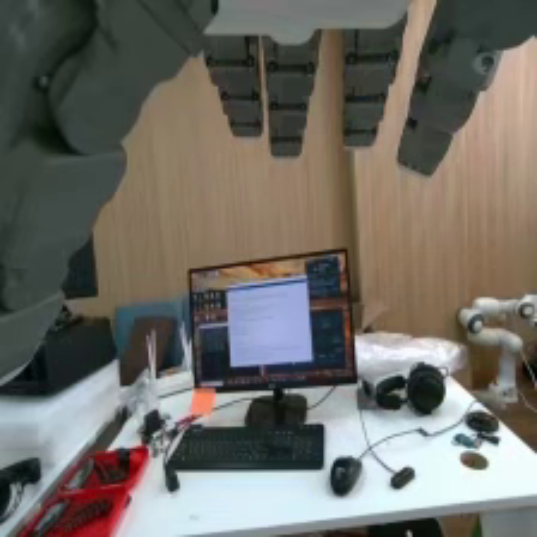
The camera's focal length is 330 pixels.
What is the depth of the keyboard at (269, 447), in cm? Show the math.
Physical size ≈ 42.7 cm
Endpoints: (175, 449), (322, 446)
Size in the image = √((322 - 175)² + (449 - 446)²) = 147 px
Distance = focal length · physical size / size in the image = 330 · 42.7 / 147 = 95.9 cm
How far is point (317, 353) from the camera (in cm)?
104.0
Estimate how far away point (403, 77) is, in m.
2.377
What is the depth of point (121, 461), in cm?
92.3
